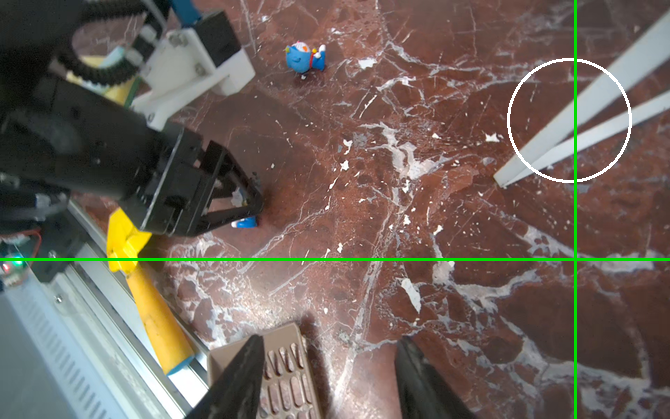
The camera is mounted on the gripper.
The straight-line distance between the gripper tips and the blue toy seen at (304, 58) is 280mm.
